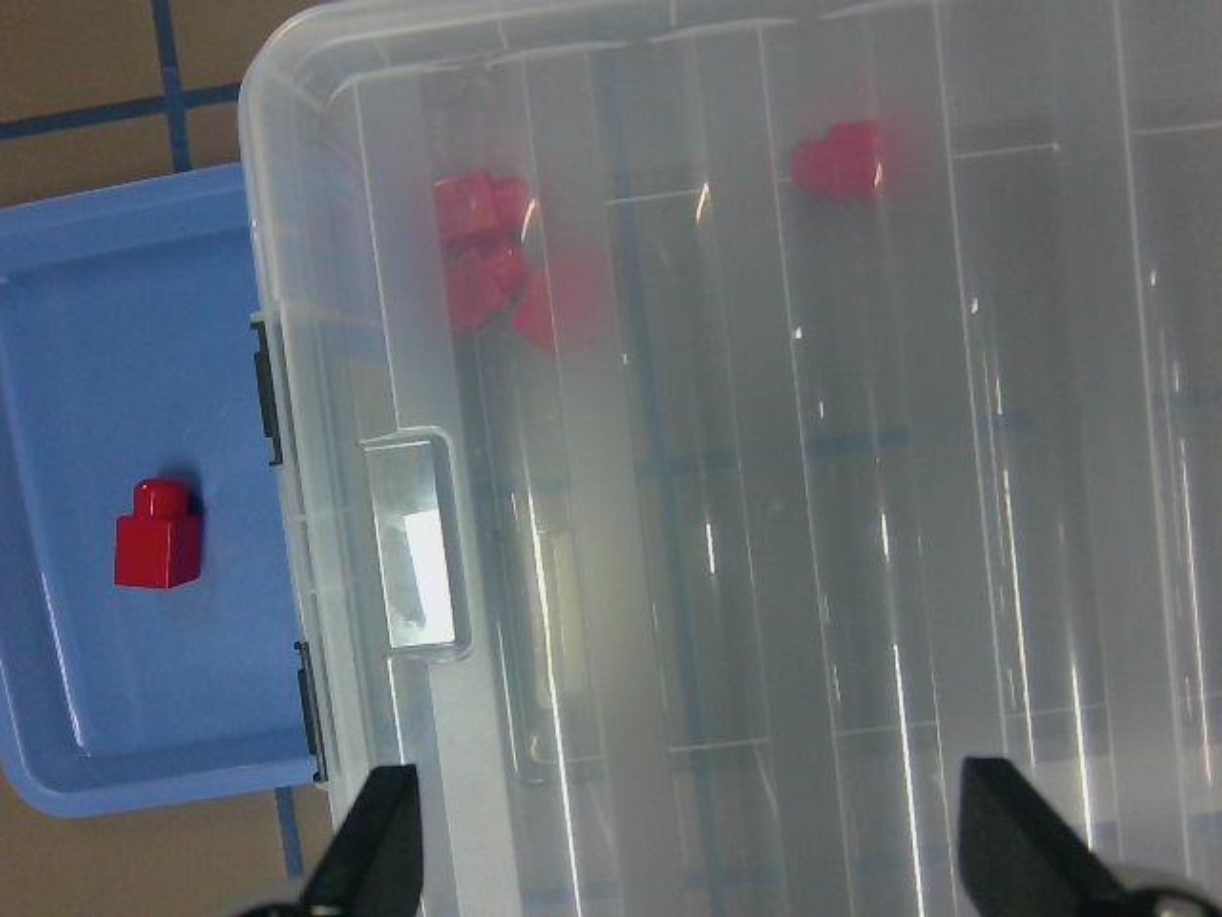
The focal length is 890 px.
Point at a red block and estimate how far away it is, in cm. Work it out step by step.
Location: (155, 537)
Endpoints: (157, 478), (157, 589)
Apparent size = 589 - 478 = 111 px
True size ≈ 6.0 cm
Depth = focal length · true size / apparent size = 890 · 6.0 / 111 = 48.1 cm
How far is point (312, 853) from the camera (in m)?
0.508
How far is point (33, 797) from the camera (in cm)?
48.6
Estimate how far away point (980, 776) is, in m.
0.137
